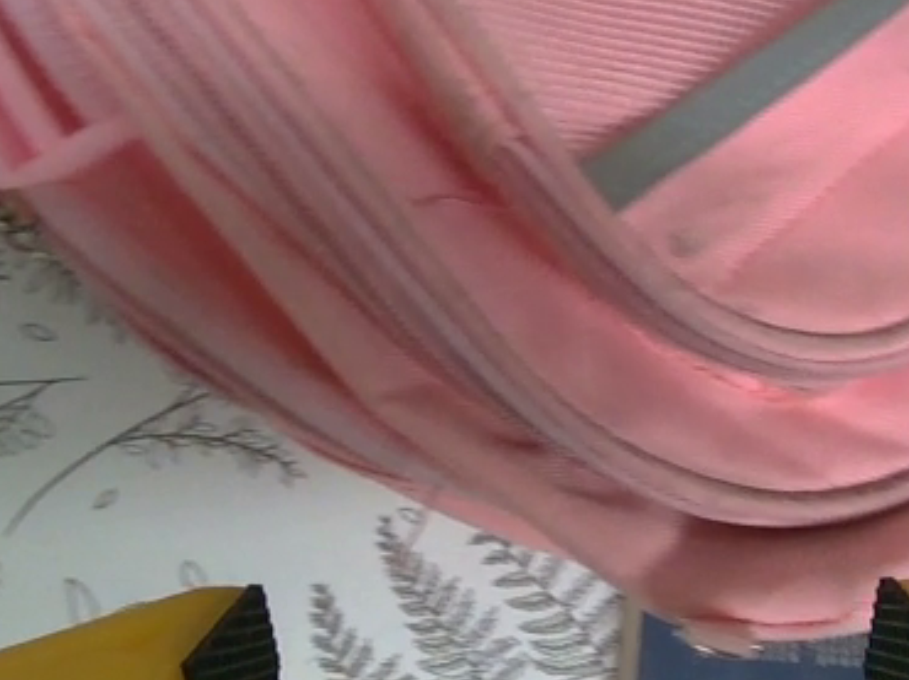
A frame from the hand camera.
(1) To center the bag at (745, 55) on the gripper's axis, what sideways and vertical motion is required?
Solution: Shift 3.1 cm to the right and 3.3 cm up.
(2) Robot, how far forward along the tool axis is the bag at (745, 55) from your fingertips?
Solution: 9.9 cm ahead.
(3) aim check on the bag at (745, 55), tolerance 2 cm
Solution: no
